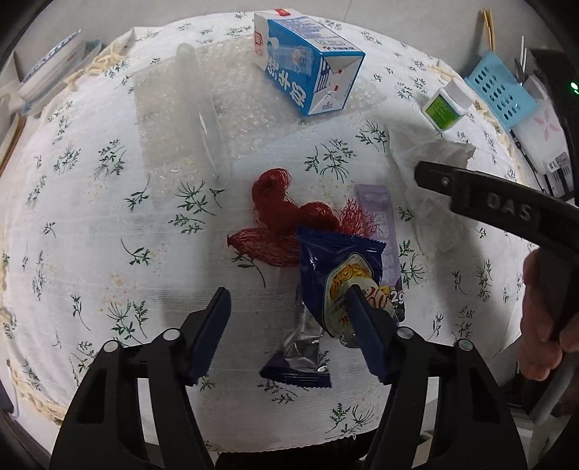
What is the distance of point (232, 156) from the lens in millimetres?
153

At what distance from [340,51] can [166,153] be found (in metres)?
0.147

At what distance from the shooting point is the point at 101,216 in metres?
0.127

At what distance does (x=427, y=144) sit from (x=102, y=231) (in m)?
0.276

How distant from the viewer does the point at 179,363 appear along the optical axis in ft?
0.201

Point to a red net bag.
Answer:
(286, 220)

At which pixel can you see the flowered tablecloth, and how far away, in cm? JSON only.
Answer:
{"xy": [108, 253], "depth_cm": 12.2}

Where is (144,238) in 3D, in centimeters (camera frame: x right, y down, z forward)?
(-9.7, 0.0, 12.9)

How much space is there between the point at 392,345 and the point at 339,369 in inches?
2.86

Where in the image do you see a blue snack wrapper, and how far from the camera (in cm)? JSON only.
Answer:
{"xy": [336, 274], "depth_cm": 10.7}

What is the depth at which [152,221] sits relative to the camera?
133 mm

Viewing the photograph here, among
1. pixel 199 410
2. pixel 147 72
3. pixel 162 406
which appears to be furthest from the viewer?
pixel 147 72

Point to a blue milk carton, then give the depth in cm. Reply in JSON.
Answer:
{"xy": [307, 61], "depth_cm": 11.7}

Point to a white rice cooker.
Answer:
(542, 123)

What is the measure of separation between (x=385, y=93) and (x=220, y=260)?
25.1 cm

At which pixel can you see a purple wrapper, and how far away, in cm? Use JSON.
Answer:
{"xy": [383, 224], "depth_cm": 15.0}

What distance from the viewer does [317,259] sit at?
0.108 metres

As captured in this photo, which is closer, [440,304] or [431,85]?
[440,304]

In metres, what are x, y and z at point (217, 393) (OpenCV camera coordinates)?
(-0.044, 0.098, 0.111)

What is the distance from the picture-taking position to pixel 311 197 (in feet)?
0.500

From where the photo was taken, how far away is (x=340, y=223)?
13.5 centimetres

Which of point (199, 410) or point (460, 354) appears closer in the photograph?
point (460, 354)

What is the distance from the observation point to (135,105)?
15.5 centimetres
